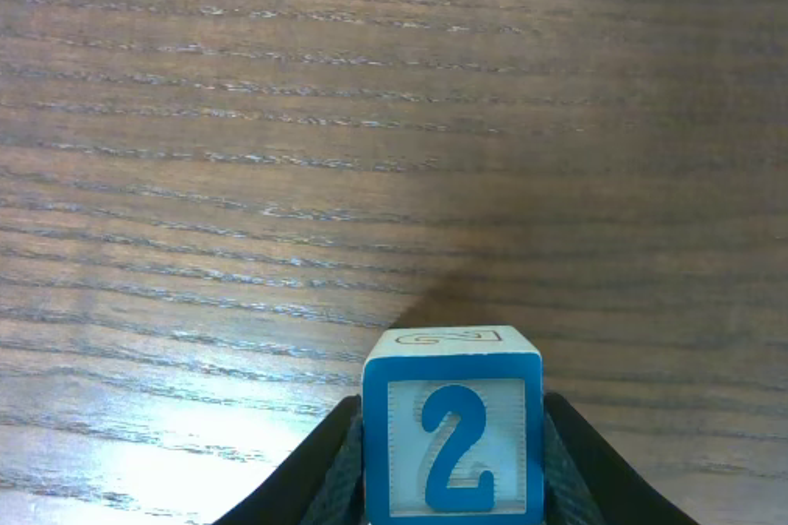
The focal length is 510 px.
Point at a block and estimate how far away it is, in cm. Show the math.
Pixel: (452, 377)
Edges: (365, 430), (542, 426)
Size in the image = √((542 - 365)² + (430 - 426)²) = 177 px
Physical size ≈ 2.9 cm
Depth = focal length · physical size / size in the image = 510 · 2.9 / 177 = 8.4 cm
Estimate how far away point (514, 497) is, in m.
0.081
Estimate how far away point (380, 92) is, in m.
0.113
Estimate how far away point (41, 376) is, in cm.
11.1
